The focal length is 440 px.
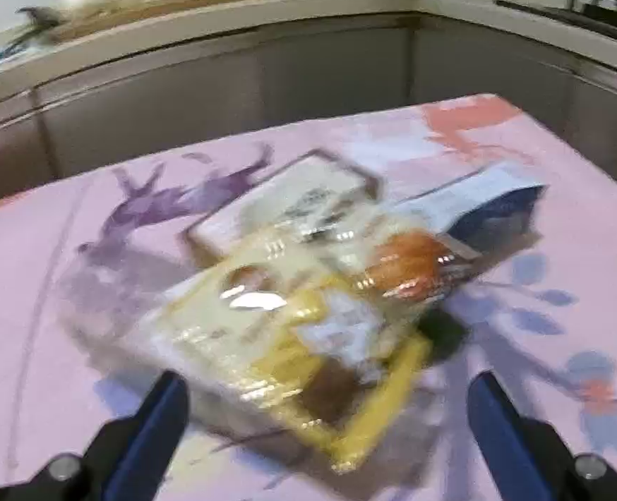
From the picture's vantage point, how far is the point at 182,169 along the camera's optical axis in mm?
422

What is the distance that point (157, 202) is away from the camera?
14.70 inches

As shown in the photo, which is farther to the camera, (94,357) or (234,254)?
(94,357)

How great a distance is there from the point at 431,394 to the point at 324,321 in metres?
0.088

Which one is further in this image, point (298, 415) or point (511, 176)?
point (511, 176)

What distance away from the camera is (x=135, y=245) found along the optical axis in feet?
1.069

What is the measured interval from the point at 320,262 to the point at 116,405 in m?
0.140

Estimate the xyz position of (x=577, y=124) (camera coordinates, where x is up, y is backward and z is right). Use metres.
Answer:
(0.228, -0.636, 0.467)

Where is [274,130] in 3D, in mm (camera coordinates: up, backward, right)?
(136, -482, -38)

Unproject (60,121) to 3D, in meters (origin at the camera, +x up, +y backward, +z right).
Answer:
(0.192, -0.542, -0.362)

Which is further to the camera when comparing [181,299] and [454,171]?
[454,171]

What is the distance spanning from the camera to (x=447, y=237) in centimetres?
22.3

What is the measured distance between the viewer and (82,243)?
1.090ft

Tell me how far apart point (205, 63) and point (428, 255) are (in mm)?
573

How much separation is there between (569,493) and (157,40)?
0.681 metres

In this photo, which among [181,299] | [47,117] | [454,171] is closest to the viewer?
[181,299]

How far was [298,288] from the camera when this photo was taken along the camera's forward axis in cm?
18.1

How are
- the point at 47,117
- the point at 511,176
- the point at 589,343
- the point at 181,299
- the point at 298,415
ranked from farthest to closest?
the point at 47,117 → the point at 511,176 → the point at 589,343 → the point at 181,299 → the point at 298,415

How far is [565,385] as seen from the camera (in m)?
0.212

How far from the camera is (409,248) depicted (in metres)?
0.219

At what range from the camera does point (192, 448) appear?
19.8 centimetres

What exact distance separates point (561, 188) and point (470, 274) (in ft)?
0.582

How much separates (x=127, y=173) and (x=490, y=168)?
35.0 centimetres
